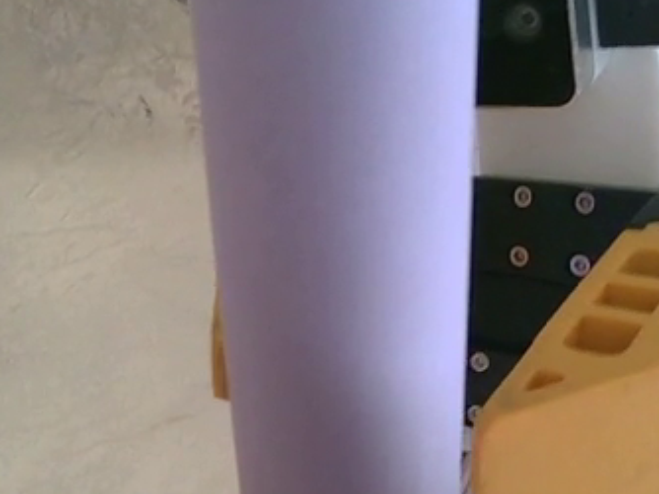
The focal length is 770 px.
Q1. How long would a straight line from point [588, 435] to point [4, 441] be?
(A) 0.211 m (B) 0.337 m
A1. (A) 0.211 m

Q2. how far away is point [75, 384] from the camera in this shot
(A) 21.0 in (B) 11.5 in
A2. (B) 11.5 in

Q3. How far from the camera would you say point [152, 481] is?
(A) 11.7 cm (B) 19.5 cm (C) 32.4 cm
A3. (C) 32.4 cm

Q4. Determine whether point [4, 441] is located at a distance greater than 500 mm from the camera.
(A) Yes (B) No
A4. (B) No

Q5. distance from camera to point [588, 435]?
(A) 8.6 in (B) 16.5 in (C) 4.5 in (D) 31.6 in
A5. (C) 4.5 in

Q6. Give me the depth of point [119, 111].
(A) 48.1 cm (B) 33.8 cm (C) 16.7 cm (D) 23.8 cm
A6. (B) 33.8 cm

